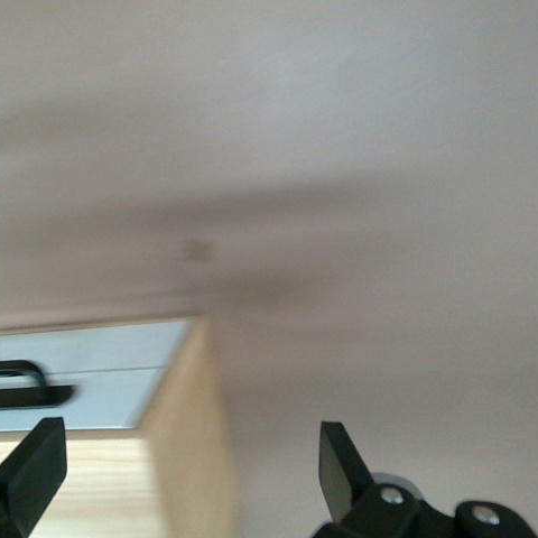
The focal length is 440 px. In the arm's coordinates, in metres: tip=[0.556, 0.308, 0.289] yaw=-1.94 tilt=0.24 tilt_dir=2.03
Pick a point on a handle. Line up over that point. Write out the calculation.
Handle: pixel (3, 369)
Going straight down, the gripper lands at: (257, 248)
Gap right in the picture ≈ -0.191 m
Gap up in the picture ≈ -0.070 m
Picture right, in the arm's axes = (cos(yaw), sin(yaw)) = (cos(-1.94), sin(-1.94)) = (-0.361, -0.933)
Picture up, in the arm's axes = (-sin(yaw), cos(yaw)) = (0.933, -0.361)
Move = gap right × picture right + gap up × picture up = -0.191 × (-0.361, -0.933) + (-0.070) × (0.933, -0.361) = (0.004, 0.203) m
Target = tip + move = (0.556, 0.308) + (0.004, 0.203) = (0.560, 0.511) m
Length of the move = √(0.004² + 0.203²) = 0.203 m
Lined up before the move (within 0.02 m)? 0.203 ≥ 0.02, so no
